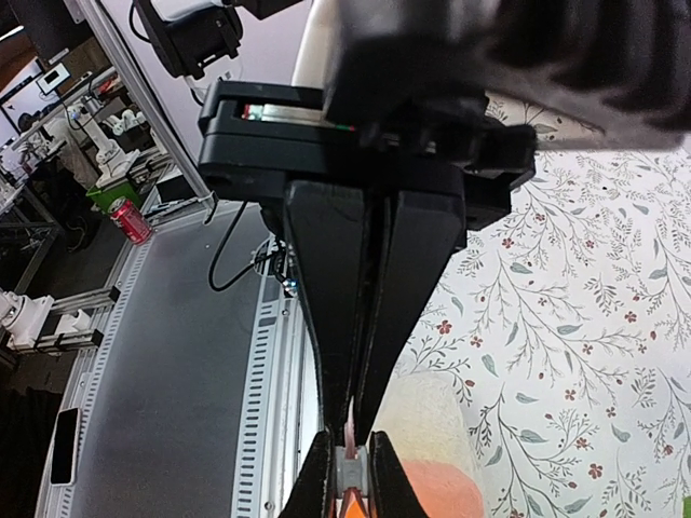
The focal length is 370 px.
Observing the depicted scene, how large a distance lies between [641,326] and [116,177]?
1.45 m

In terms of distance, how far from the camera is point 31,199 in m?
2.50

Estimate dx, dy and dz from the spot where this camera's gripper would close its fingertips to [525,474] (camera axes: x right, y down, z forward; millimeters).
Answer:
(182, 171, 209)

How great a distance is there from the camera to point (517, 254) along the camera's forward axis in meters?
0.48

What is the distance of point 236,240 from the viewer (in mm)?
688

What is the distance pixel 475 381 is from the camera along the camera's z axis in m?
0.39

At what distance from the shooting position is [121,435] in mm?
467

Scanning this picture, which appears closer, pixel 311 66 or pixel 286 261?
pixel 311 66

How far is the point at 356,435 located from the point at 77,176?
398.1 cm

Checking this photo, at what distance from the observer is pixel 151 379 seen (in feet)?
1.73

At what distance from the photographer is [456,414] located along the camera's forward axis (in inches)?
13.97

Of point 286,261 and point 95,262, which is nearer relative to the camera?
point 286,261

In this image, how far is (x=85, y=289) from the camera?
2.19 meters

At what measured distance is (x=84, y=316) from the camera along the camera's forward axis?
68.1 centimetres

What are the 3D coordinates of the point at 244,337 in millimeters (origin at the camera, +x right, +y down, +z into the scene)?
(-153, 120, 529)

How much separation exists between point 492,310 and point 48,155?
12.513ft

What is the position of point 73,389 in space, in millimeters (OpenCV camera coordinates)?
(-543, 263, 561)

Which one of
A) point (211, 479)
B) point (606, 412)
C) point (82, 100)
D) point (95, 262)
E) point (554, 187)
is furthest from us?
point (95, 262)

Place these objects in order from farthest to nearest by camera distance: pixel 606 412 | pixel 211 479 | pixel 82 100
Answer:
pixel 82 100, pixel 211 479, pixel 606 412

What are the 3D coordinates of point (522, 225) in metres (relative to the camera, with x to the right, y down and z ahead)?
(0.264, -0.048, 0.512)

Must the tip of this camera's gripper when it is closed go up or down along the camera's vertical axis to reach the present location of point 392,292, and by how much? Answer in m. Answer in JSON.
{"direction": "up", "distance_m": 0.043}

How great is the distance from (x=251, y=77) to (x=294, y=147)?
618mm

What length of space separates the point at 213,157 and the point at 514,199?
22.08 inches

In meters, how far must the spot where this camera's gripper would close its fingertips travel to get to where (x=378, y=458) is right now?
0.02

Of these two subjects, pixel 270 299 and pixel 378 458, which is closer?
pixel 378 458

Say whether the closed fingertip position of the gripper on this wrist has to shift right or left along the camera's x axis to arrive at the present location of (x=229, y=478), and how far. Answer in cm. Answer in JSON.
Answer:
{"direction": "left", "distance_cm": 14.8}

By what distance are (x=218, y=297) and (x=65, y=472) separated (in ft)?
1.44
